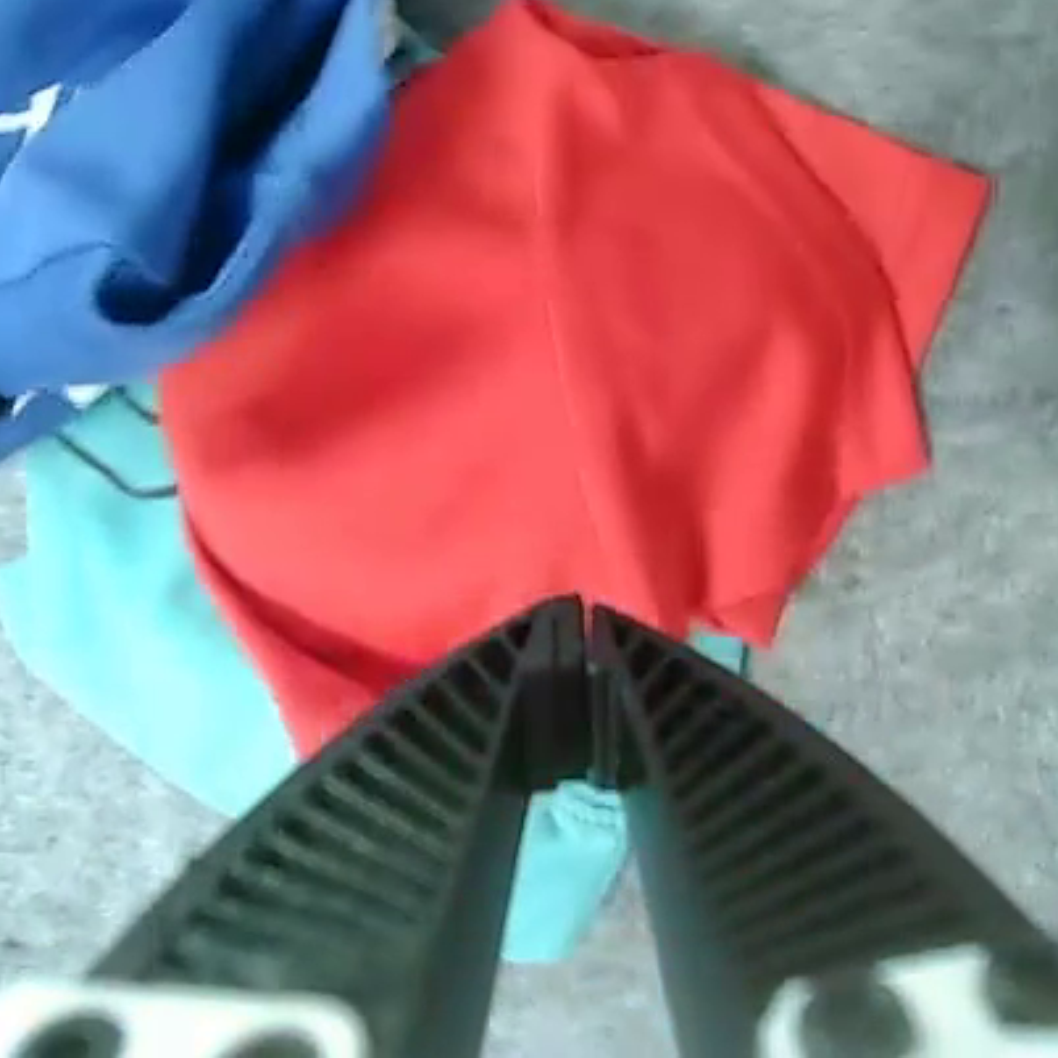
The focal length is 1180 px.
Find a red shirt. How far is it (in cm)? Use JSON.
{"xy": [596, 353], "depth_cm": 21.6}
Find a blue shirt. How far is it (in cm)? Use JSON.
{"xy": [106, 85], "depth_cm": 19.5}
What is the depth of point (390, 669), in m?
0.22
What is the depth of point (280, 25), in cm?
21.1
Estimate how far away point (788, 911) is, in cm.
8.5
